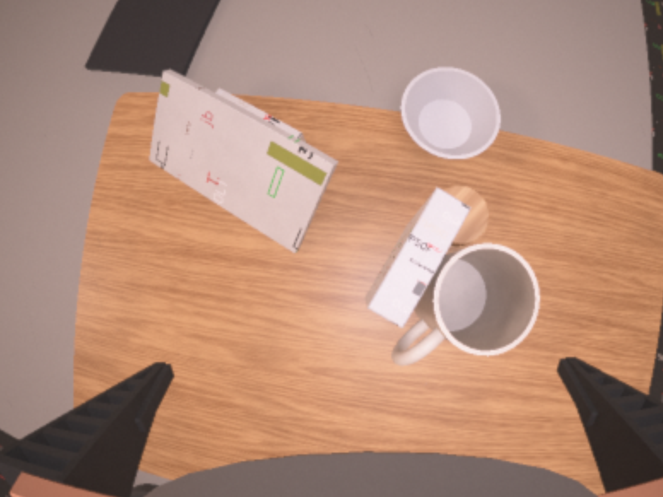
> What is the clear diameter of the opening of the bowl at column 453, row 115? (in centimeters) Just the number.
7.9
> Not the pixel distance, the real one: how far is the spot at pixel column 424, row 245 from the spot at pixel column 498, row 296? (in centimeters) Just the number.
13.8
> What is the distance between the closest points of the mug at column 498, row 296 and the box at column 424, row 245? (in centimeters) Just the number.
0.8
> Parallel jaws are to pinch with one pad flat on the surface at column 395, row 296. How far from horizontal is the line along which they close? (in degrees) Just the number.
90
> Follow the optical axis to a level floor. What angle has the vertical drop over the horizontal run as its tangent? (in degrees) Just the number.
84
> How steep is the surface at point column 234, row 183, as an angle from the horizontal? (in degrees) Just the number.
41
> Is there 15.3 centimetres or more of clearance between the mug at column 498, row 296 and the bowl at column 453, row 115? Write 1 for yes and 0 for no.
0
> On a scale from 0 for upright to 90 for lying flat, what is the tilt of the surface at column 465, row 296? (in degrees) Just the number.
90
